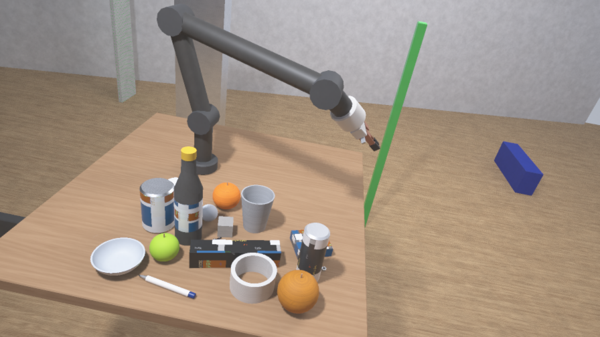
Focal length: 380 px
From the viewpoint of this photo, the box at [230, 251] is 79.9 cm away.
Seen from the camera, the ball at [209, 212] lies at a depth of 91.4 cm.
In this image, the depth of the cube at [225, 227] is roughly 88.4 cm.
